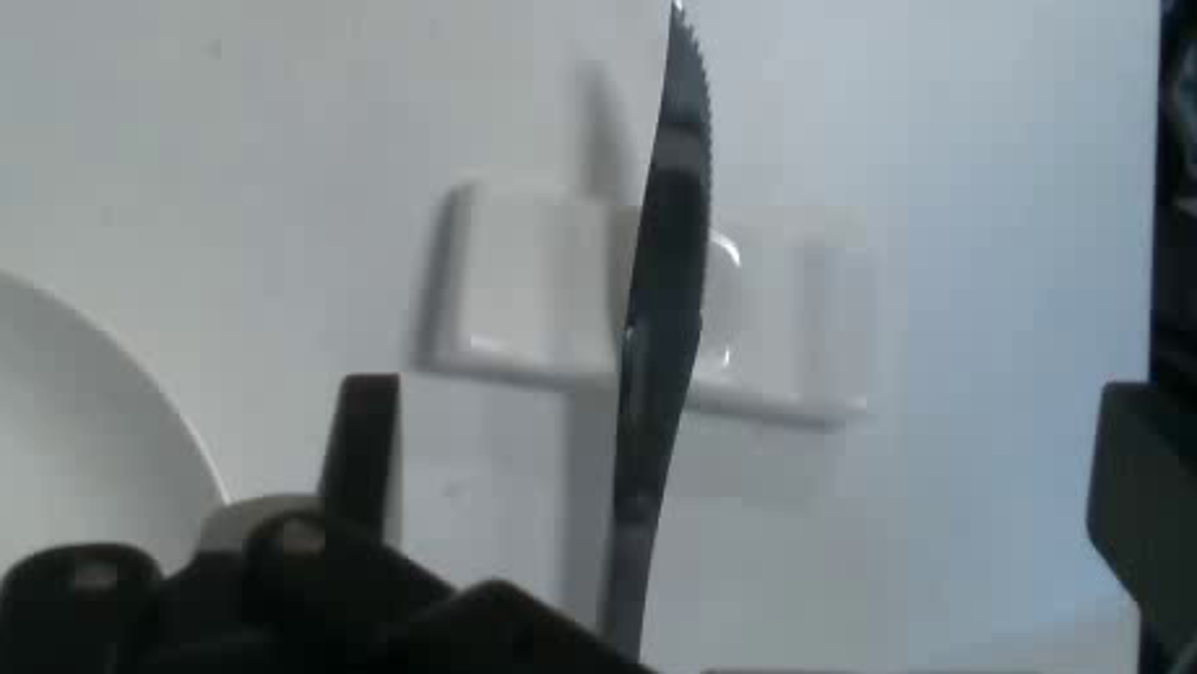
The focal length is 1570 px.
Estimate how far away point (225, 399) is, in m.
0.339
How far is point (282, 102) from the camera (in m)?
0.353
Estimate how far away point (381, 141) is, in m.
0.354
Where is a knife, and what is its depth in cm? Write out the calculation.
Pixel: (659, 295)
Opposite edges: (626, 328), (698, 337)
Size in pixels = √((698 − 626)² + (337 − 328)²) = 73 px
Actual size ≈ 1.6 cm
Distance from the camera = focal length × actual size ÷ size in pixels = 1570 × 1.6 ÷ 73 = 34.4 cm
